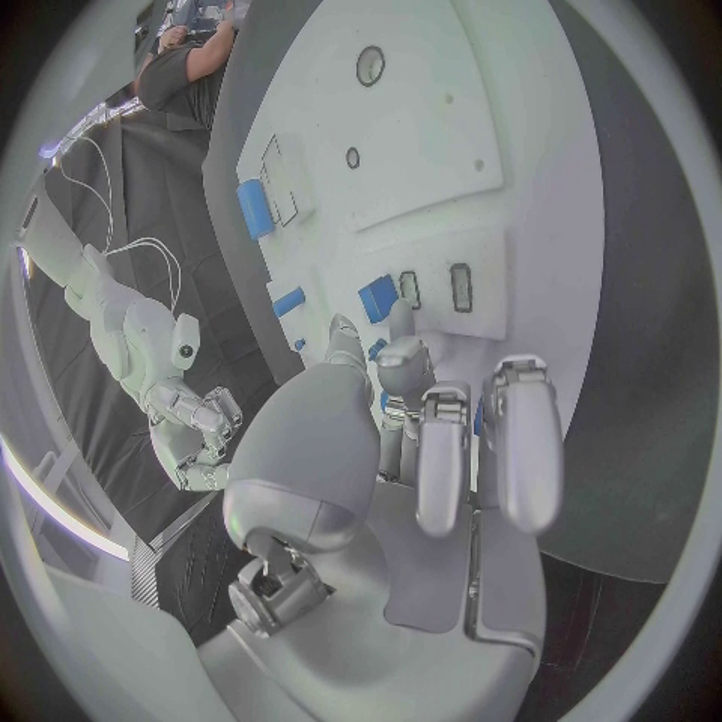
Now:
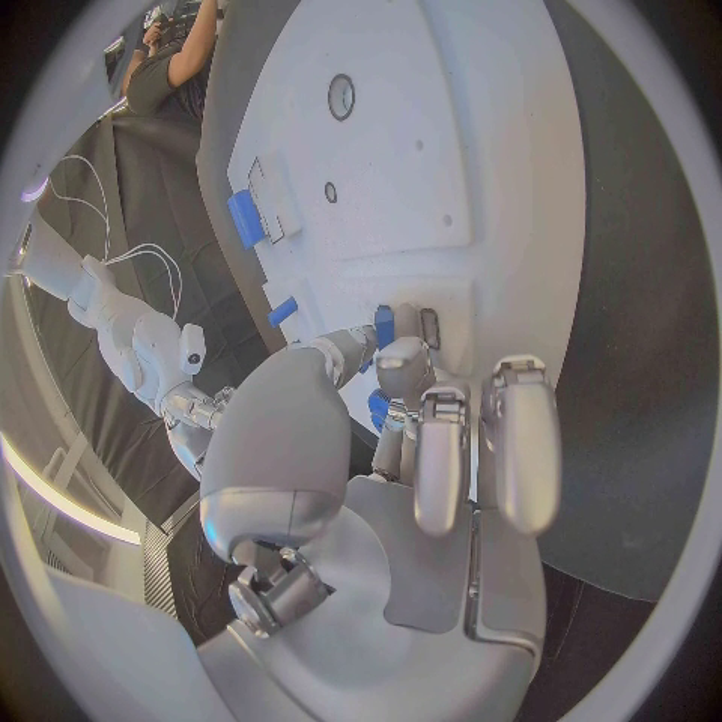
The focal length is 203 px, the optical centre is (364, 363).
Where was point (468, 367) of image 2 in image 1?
[502, 330]
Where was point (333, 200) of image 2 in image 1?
[354, 166]
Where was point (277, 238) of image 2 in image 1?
[289, 218]
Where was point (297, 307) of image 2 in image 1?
[304, 298]
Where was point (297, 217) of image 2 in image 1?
[311, 195]
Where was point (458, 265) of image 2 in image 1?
[488, 215]
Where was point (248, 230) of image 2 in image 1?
[256, 219]
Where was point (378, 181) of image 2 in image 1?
[406, 137]
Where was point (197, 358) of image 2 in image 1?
[190, 351]
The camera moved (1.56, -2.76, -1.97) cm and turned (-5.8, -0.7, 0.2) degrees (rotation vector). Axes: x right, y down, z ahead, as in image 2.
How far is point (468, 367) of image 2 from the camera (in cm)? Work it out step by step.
In image 1: (502, 330)
Lens distortion: too large to triangulate
Depth ≈ 11.3 cm
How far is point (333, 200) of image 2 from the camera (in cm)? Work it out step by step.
In image 1: (354, 166)
Lens distortion: too large to triangulate
Depth ≈ 12.0 cm
